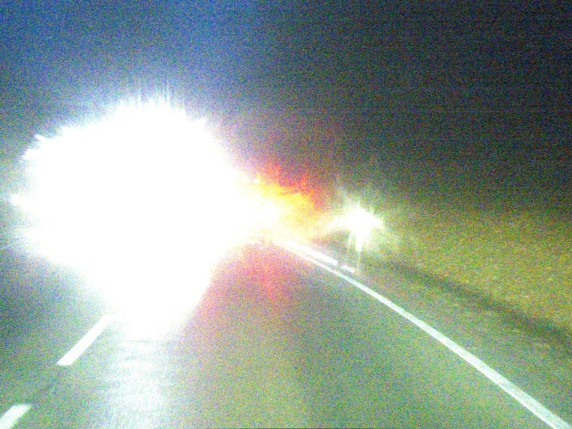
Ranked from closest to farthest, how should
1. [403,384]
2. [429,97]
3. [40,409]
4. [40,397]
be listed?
[40,409]
[40,397]
[403,384]
[429,97]

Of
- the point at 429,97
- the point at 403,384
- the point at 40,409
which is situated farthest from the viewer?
the point at 429,97

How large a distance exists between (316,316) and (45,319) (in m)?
3.26

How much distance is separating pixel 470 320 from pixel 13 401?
6487 mm

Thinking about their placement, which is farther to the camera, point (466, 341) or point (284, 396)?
point (466, 341)

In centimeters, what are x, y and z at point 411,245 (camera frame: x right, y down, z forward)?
(278, 69, 2717)

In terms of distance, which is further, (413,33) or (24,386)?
(413,33)

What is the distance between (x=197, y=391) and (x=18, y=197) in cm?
5125

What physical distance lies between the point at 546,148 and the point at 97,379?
18.5 meters

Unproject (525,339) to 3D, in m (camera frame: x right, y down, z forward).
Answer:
(2.26, 1.17, 11.57)

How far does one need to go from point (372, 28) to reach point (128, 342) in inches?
1416

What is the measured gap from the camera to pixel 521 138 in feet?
106

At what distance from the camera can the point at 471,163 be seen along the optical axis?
33.2 metres

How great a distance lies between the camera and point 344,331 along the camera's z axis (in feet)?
43.3

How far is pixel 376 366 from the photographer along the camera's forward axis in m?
10.7

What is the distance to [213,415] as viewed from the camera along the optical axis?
8267 mm

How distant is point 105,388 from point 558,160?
17779mm

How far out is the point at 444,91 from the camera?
36.4 meters

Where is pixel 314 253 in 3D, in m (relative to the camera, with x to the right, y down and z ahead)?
(0.68, 0.92, 29.24)

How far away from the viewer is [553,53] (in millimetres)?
31374

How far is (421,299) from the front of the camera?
54.2ft

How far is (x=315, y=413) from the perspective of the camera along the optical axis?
8.30 metres
